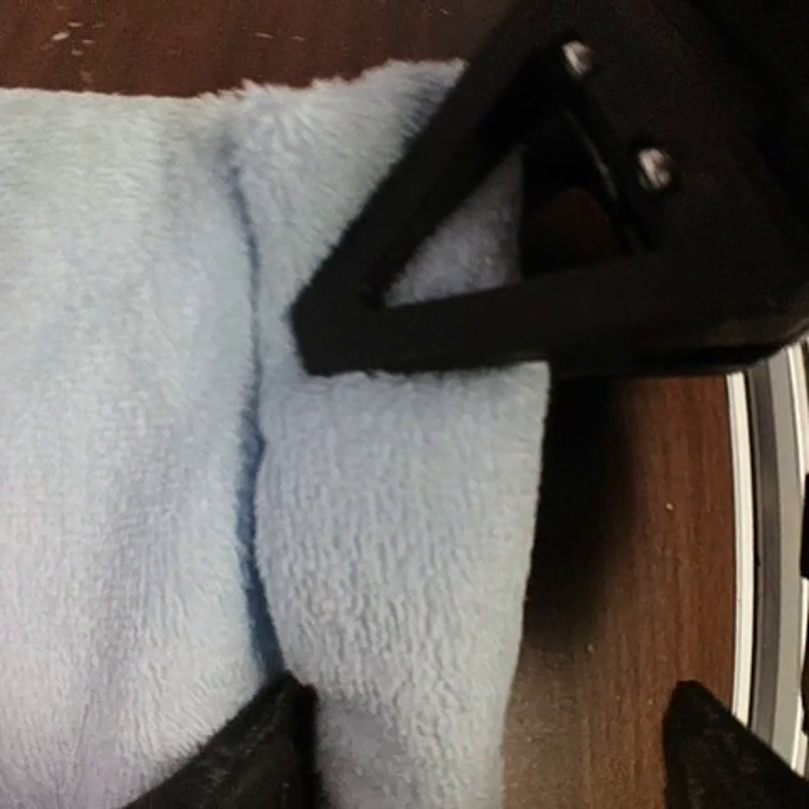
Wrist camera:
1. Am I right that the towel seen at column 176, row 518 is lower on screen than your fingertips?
no
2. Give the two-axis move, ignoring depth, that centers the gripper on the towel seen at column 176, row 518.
left: 5.3 cm; up: 3.6 cm
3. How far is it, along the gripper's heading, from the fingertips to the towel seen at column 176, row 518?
0.8 cm
